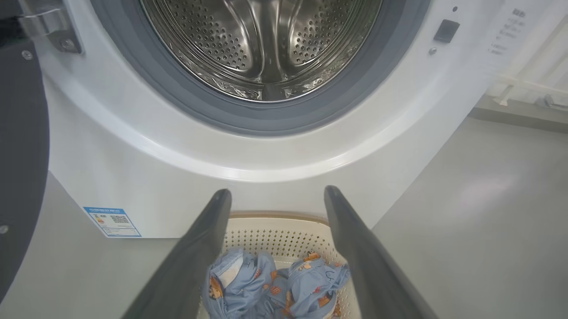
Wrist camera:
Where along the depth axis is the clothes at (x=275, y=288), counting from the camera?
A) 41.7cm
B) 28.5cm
A) 41.7cm
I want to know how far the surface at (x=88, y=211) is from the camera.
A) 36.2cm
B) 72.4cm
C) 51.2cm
A) 36.2cm
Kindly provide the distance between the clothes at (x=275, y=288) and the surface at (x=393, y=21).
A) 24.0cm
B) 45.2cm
B) 45.2cm
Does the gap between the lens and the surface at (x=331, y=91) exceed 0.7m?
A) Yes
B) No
B) No
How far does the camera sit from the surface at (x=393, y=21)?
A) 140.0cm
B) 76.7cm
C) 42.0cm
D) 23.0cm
D) 23.0cm
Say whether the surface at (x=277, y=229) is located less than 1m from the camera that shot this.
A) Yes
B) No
A) Yes
